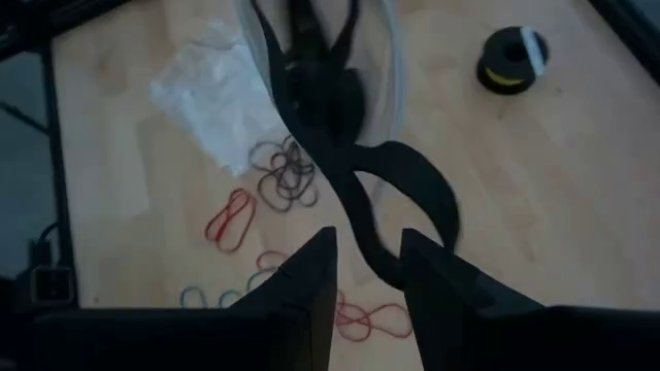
<question>Which way and how far, on each of its three axes, should the hand travel to reach the small black disc at <510, 56>? Round it. Don't use digits.</question>
<answer>right: seven inches; up: two inches; forward: twelve inches</answer>
